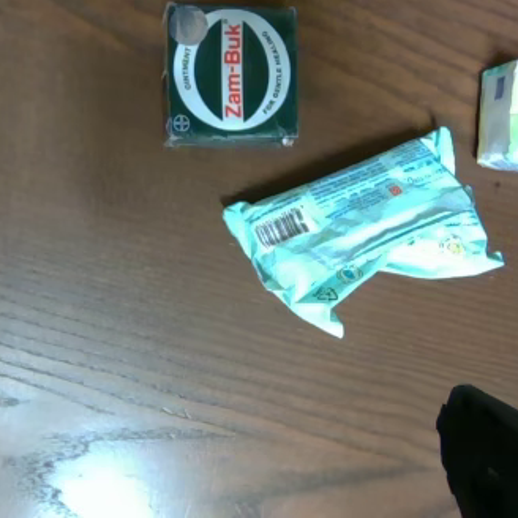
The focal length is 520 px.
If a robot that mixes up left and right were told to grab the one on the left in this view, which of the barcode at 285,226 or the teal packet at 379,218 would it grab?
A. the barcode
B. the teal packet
B.
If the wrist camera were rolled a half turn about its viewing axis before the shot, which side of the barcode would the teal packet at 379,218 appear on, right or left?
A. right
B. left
B.
